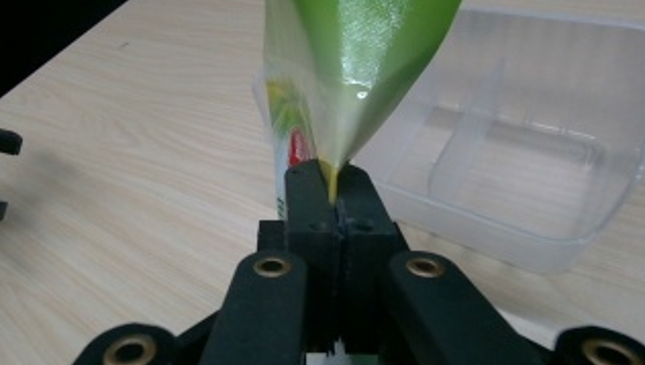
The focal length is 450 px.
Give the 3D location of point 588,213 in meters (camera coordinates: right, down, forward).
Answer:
(0.173, 0.020, 0.305)

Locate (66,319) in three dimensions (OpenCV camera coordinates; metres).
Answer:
(-0.196, 0.105, 0.326)

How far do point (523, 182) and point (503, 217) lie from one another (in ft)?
0.114

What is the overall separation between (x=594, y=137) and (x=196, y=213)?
1.023ft

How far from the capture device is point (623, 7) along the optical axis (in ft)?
1.444

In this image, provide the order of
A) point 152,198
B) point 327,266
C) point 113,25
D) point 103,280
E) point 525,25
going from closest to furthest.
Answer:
1. point 327,266
2. point 525,25
3. point 103,280
4. point 152,198
5. point 113,25

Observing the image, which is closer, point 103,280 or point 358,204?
point 358,204

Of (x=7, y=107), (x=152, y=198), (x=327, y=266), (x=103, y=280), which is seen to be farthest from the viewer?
(x=7, y=107)

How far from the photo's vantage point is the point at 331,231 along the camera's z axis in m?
0.080

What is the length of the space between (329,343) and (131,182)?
376 millimetres

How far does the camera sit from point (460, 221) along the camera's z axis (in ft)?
0.891

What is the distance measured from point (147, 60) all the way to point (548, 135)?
465 mm

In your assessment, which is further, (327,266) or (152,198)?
(152,198)

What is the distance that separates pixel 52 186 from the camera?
1.410ft

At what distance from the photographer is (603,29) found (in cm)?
29.0

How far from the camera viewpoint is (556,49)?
0.313 metres

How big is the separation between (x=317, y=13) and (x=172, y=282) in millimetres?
278

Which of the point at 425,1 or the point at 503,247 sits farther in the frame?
the point at 503,247

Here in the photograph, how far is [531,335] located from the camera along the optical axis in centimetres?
26.6

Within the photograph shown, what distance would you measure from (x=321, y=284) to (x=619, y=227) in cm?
28.7

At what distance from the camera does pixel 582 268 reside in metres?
0.286

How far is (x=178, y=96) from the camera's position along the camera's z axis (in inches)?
19.20

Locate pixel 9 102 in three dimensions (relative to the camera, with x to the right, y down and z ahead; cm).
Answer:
(-42.3, -10.7, 55.9)
